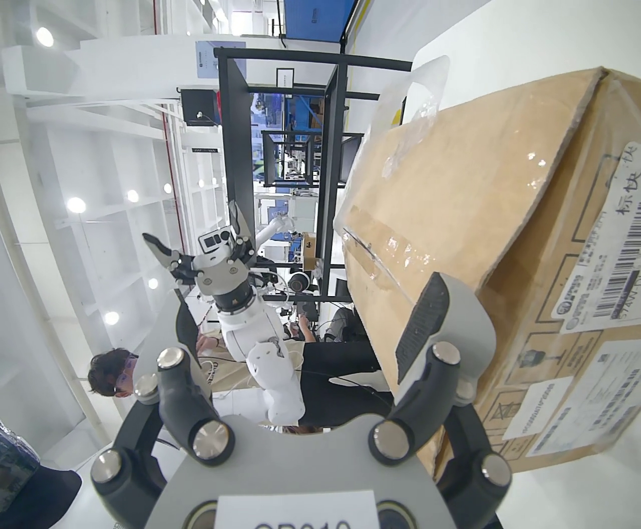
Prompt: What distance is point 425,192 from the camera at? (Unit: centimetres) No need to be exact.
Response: about 15 cm

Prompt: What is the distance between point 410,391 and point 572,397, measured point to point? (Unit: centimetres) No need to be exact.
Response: about 16 cm

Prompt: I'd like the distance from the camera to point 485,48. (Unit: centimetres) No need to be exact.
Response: about 31 cm

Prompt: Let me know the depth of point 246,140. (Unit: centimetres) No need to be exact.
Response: about 93 cm

